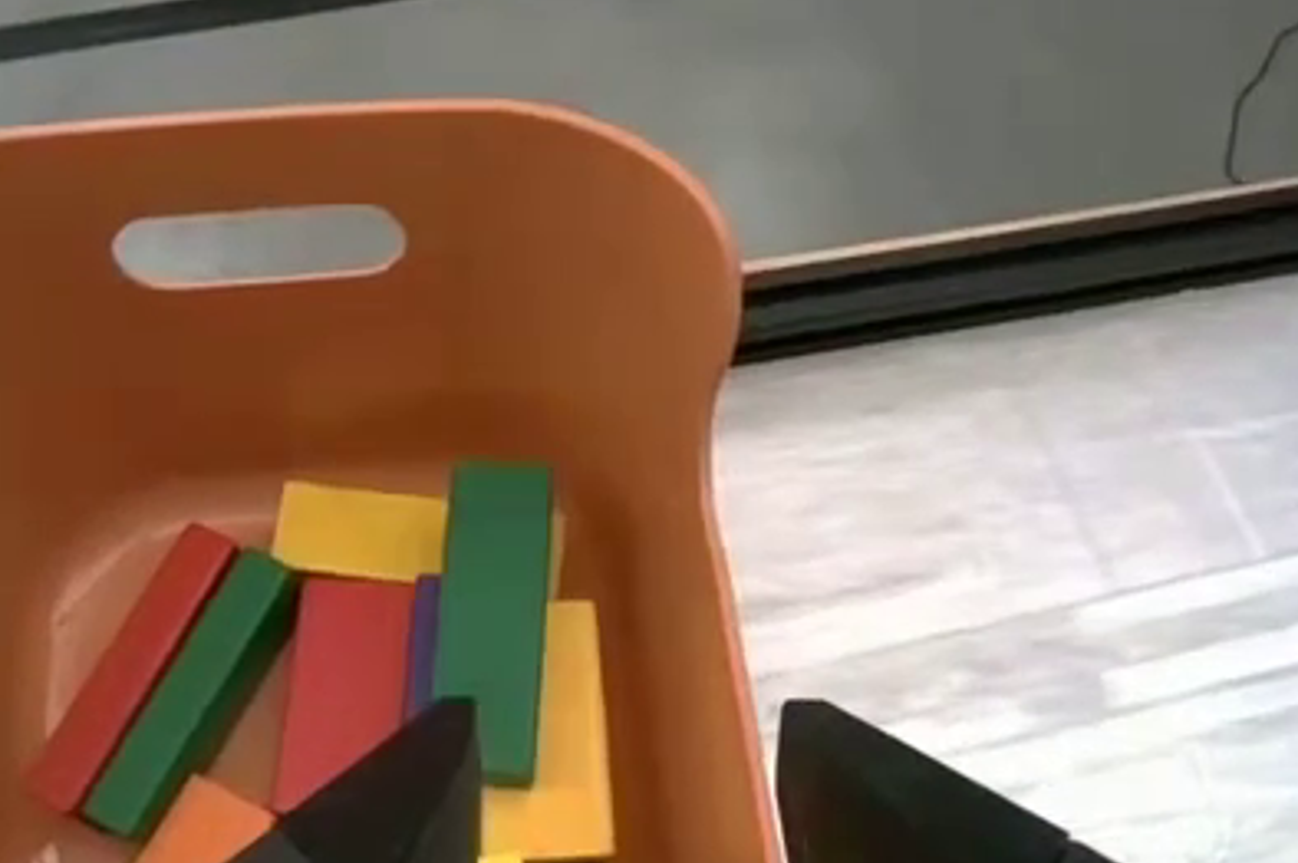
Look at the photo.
Input: Locate the green block at (182, 723) first; is the purple block at (433, 581) on its left or right side in the image?
Output: Right.
Input: Does the green block at (182, 723) have a width above 4 cm?
Output: Nope.
Input: Picture-wise, does getting the green block at (182, 723) to the purple block at (433, 581) require moving it down or up?
Output: Up.
